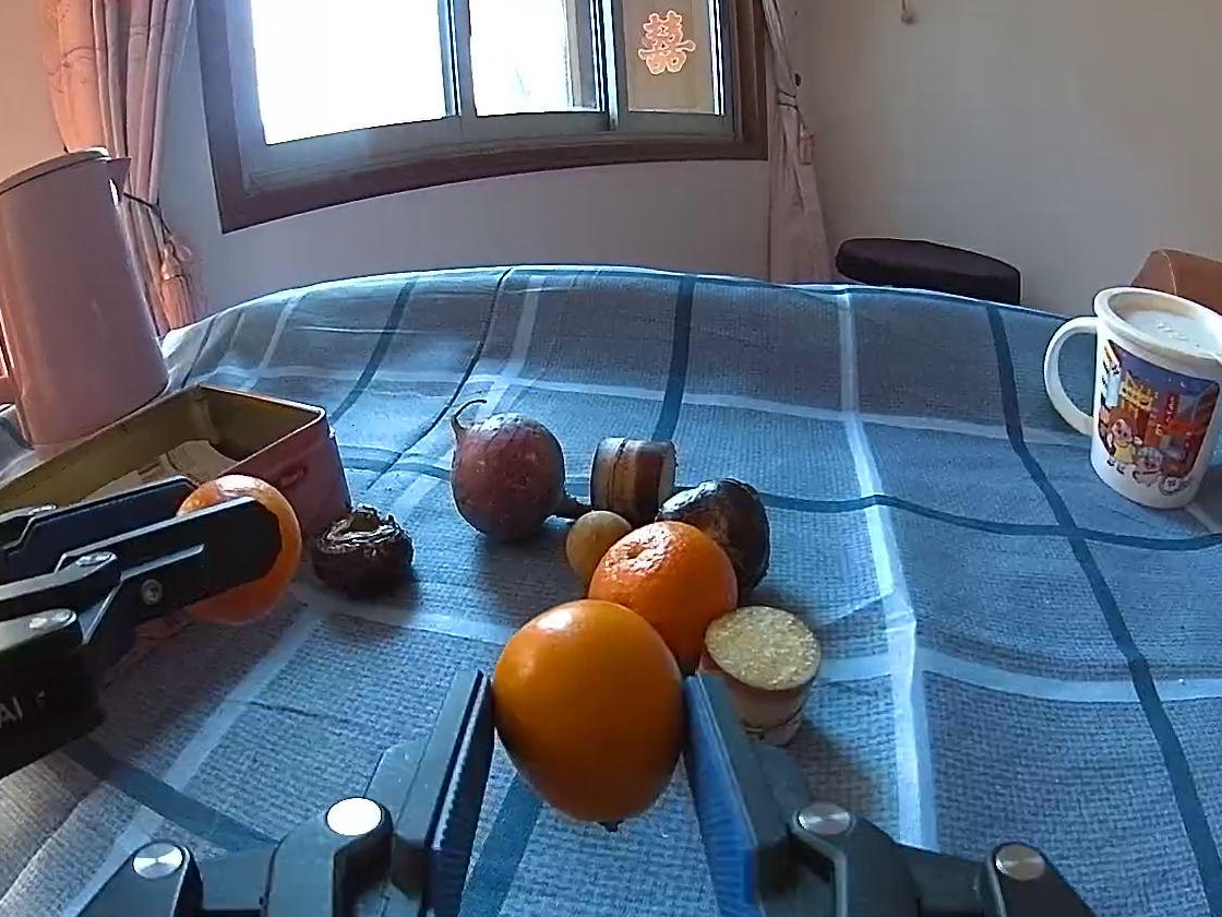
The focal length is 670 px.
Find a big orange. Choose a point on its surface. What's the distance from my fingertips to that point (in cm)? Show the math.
Where the fingertips would meet: at (588, 700), depth: about 12.9 cm
Big orange: at (589, 688), depth: about 10.7 cm
Forward = object depth - fingertip depth = 10.7 - 12.9 = -2.2 cm
Right of the fingertips: about 0.0 cm
Down from the fingertips: about -0.8 cm
Distance = sqrt(forward^2 + right^2 + down^2) = sqrt((-2.2)^2 + 0.0^2 + (-0.8)^2) = 2.3 cm
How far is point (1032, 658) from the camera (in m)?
0.191
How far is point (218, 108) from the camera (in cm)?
92.9
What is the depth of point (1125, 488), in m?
0.274
